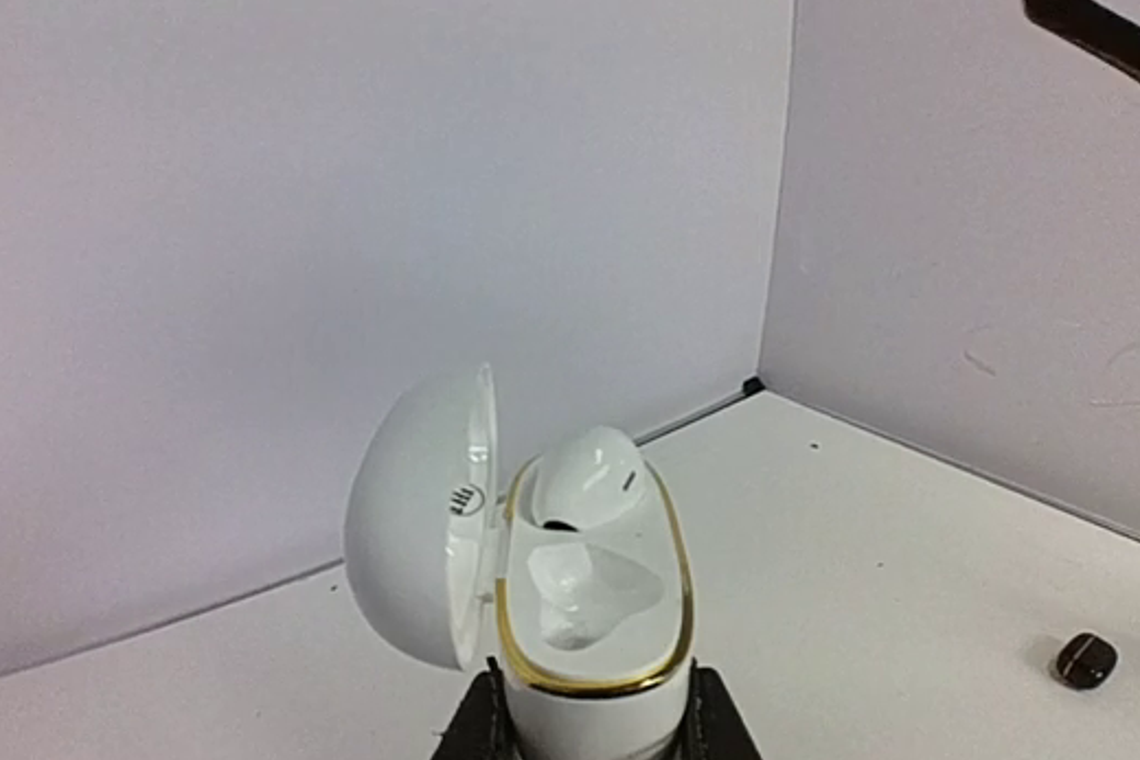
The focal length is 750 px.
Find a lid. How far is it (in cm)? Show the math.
Pixel: (424, 498)
Edges: (347, 516), (492, 516)
Size in the image = 492 - 347 = 145 px
Actual size ≈ 1.8 cm
Distance = focal length × actual size / size in the image = 750 × 1.8 / 145 = 9.3 cm
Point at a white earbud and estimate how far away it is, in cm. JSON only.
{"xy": [593, 476], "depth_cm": 9.6}
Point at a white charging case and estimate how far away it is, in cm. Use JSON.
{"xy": [593, 601], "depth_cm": 8.2}
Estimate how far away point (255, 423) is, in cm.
52.0
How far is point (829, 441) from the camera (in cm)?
83.8
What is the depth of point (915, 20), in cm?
74.5
